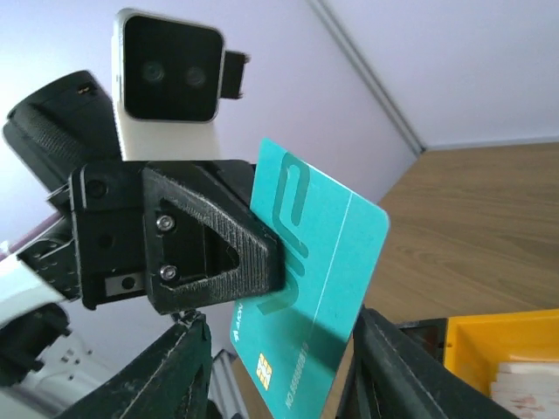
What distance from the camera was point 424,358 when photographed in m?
0.07

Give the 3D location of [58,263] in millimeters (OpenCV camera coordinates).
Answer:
(-165, 39, 252)

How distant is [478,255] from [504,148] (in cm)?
27.5

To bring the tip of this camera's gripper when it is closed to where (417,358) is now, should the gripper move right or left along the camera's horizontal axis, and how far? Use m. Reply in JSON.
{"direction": "right", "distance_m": 0.026}

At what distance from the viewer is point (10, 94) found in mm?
595

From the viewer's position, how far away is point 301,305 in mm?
96

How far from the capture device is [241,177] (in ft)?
0.47

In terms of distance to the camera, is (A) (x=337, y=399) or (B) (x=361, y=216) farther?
(A) (x=337, y=399)

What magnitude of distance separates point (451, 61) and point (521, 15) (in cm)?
15.2

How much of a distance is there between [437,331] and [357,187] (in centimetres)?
53.3

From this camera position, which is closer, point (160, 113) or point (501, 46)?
point (160, 113)

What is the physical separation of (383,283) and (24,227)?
0.66m

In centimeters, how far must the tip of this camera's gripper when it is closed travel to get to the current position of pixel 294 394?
2.4

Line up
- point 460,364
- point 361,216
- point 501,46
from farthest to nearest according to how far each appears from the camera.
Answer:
point 501,46
point 460,364
point 361,216

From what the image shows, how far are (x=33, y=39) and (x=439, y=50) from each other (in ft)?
2.42

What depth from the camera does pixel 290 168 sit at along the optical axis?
0.306 feet

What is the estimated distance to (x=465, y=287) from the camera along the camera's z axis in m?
0.49

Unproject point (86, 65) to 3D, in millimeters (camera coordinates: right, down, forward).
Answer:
(-361, -271, 627)

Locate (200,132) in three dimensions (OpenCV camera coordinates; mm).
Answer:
(-39, -38, 164)

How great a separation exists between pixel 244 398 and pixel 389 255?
0.39m

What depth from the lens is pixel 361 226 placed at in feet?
0.25

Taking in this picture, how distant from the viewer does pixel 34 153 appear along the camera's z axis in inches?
8.49

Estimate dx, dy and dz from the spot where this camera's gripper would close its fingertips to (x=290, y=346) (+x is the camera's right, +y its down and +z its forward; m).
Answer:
(0.002, 0.008, 0.006)

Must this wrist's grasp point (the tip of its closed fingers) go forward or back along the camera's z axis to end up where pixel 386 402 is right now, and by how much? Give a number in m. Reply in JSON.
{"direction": "back", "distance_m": 0.019}

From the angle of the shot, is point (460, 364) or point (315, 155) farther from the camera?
point (315, 155)

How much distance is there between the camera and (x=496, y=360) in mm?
374

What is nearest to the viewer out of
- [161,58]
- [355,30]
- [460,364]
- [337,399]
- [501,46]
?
[161,58]
